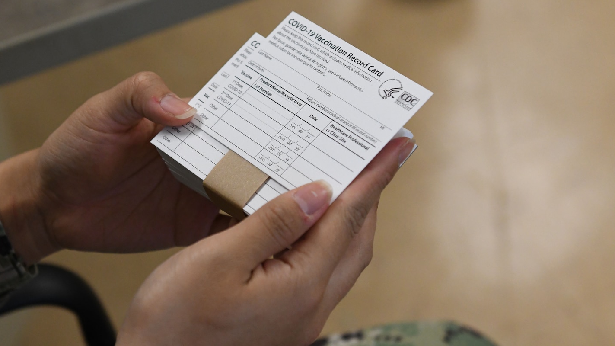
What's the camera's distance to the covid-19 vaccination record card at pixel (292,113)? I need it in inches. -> 16.1 in or so.
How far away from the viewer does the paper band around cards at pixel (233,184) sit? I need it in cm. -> I'd say 40.0 cm.
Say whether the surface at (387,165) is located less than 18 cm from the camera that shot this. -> no
